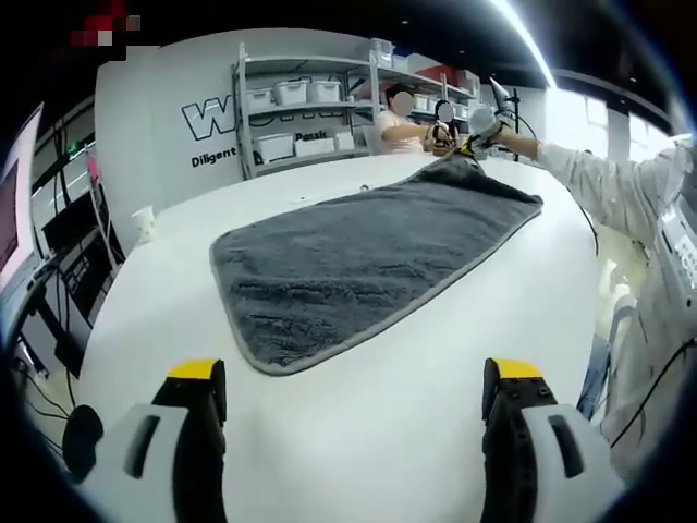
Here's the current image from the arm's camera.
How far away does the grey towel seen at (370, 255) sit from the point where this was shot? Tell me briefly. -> Its depth is about 27 cm.
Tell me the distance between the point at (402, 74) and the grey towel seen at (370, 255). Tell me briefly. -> Straight line: 334 cm.
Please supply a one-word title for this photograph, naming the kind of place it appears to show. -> Workspace
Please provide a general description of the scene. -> A dark grey cloth with a lighter border is spread across a white table, and its far end is being held by a gripper. Two black and grey gripper devices with yellow tips appear in the foreground. Behind the table, people are present near metal shelving that holds white storage bins.
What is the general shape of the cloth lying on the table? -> Roughly rectangular, with rounded corners
